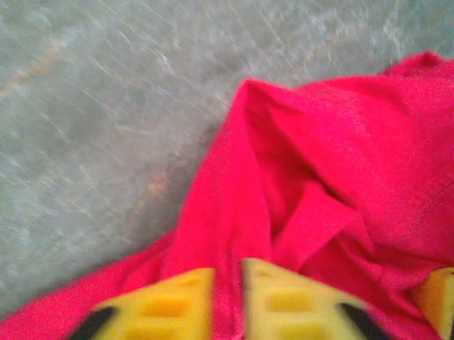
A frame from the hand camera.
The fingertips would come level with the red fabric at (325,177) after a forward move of 71 millimetres.
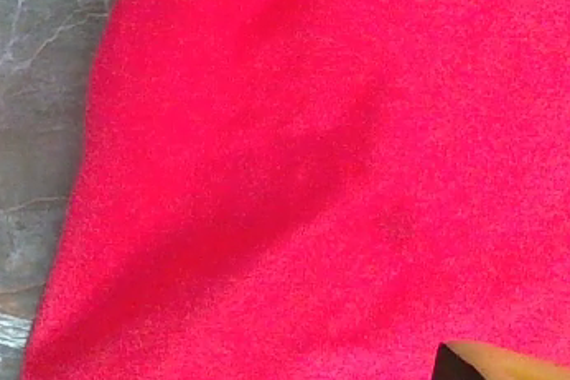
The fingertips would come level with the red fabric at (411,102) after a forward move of 77 millimetres.
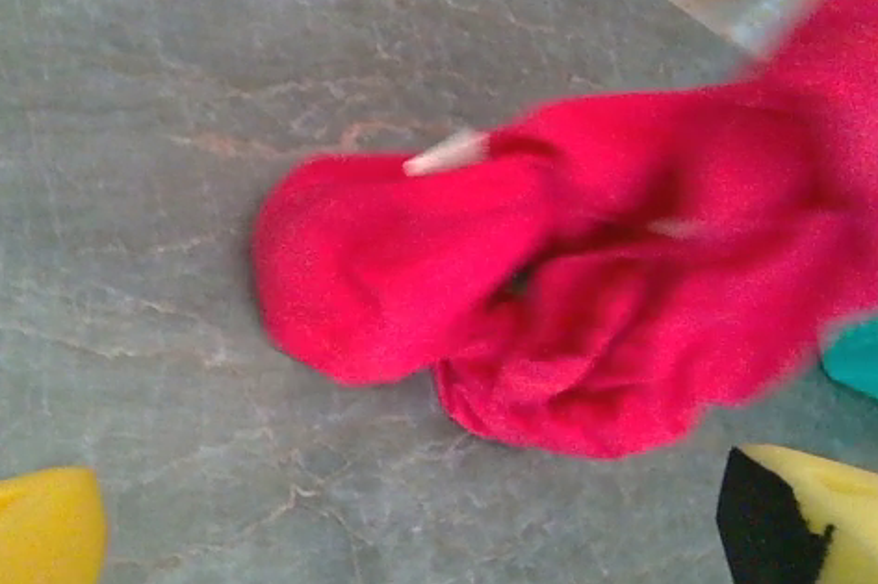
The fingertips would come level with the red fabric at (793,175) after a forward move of 175 millimetres.
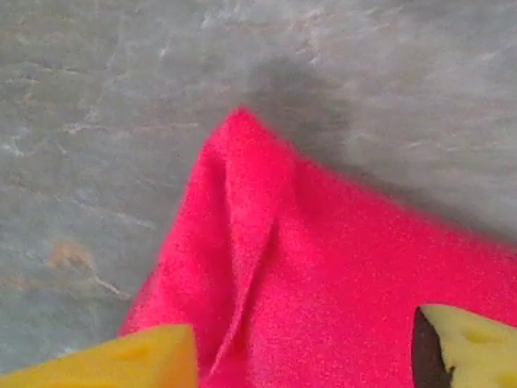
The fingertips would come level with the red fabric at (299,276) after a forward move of 113 millimetres.
